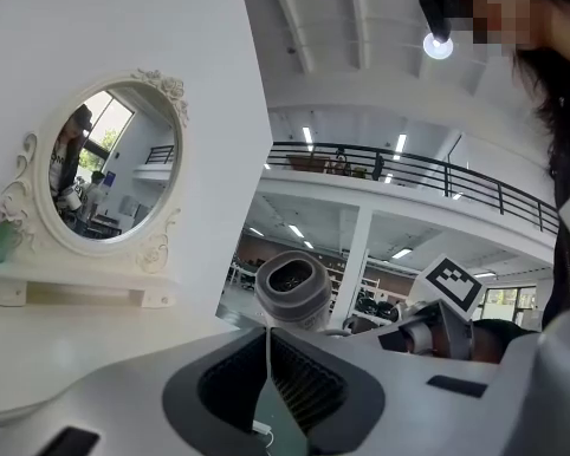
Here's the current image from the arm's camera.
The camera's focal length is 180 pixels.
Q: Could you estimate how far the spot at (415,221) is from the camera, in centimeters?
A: around 251.9 cm
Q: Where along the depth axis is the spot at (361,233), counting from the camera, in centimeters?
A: around 266.8 cm
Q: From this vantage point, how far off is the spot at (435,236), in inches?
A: around 126.6 in
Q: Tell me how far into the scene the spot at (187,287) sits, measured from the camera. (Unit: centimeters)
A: around 85.4 cm
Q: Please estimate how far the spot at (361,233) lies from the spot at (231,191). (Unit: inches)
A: around 87.4 in
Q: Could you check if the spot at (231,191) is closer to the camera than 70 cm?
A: no
